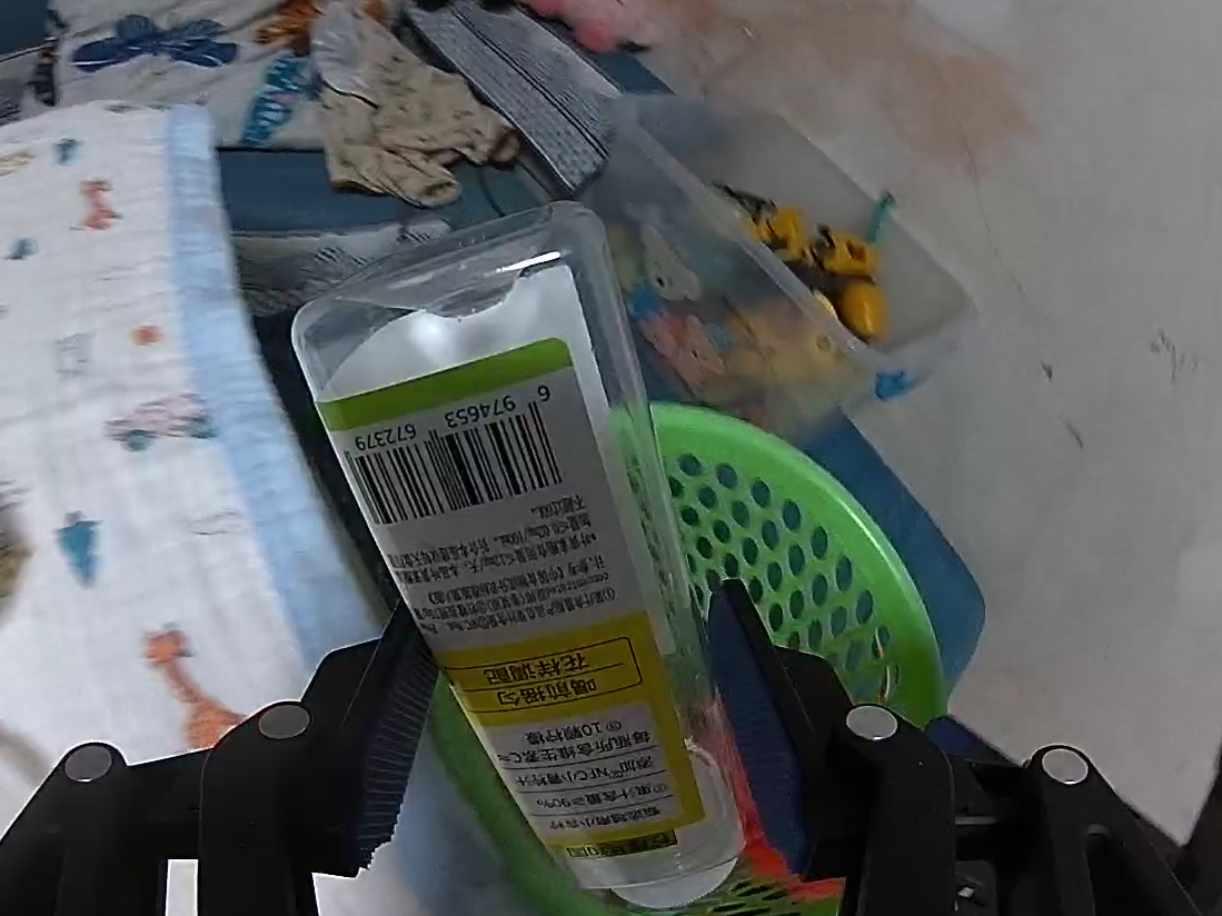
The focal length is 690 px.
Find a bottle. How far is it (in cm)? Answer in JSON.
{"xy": [472, 375], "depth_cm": 8.6}
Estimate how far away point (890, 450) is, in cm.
90.1
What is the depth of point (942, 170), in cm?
73.3
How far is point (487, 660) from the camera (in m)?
0.098
